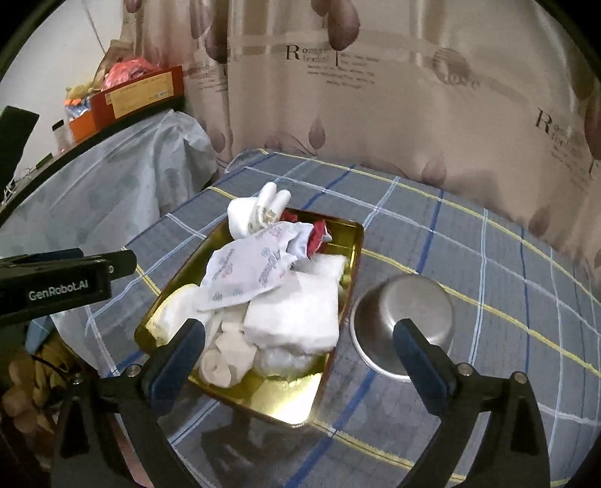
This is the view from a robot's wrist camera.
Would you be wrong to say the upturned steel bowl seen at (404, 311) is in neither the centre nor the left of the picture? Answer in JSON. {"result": "no"}
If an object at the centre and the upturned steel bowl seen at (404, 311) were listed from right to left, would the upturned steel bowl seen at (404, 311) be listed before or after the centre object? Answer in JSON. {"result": "before"}
